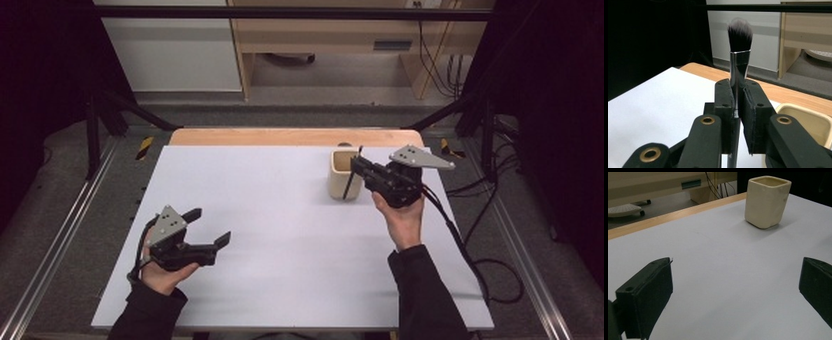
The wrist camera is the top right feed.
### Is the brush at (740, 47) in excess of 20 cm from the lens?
No

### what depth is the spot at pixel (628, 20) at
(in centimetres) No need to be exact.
129 cm

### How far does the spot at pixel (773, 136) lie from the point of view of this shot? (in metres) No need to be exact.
0.07 m

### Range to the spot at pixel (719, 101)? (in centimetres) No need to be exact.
8 cm

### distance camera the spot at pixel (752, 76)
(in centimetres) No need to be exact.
173 cm

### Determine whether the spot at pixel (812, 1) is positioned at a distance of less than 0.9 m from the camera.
No

